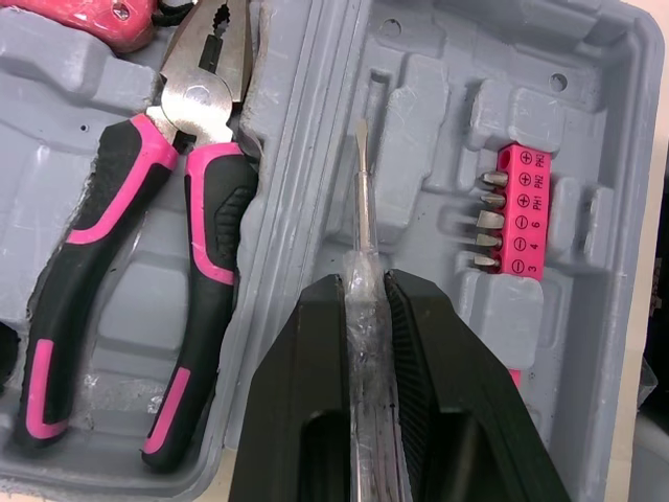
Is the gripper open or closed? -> Closed on a slim screwdriver.
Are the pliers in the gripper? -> No, the pliers are lying in the case.
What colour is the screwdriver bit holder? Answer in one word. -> Pink
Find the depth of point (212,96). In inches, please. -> Approx. 5.3 in
